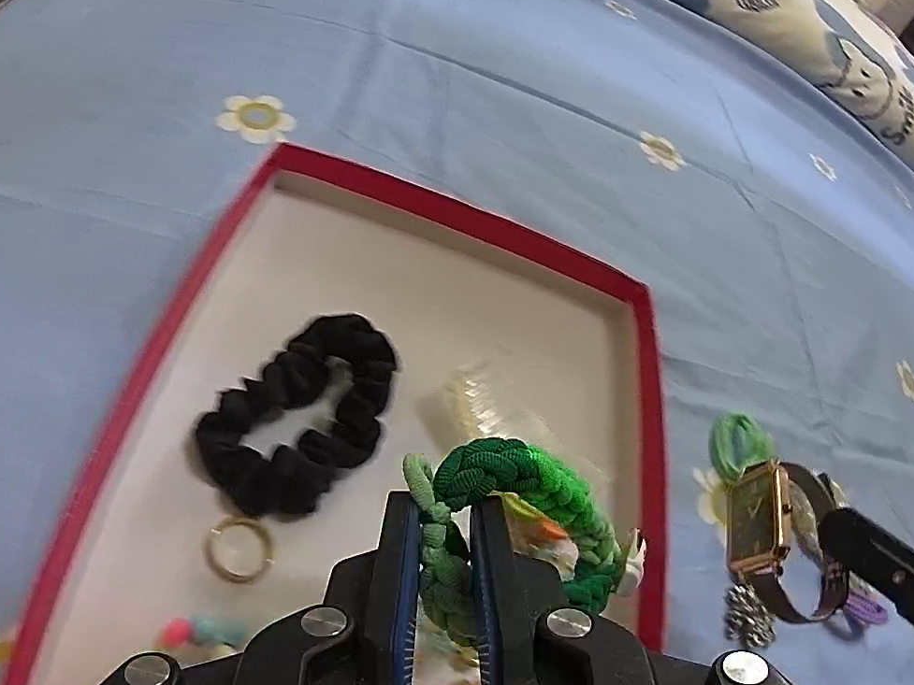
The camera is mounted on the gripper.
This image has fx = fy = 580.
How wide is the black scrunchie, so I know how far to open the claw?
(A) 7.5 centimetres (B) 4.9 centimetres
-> B
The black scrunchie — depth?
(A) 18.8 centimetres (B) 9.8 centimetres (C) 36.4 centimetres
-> A
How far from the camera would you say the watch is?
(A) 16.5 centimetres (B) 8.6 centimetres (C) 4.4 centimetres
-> A
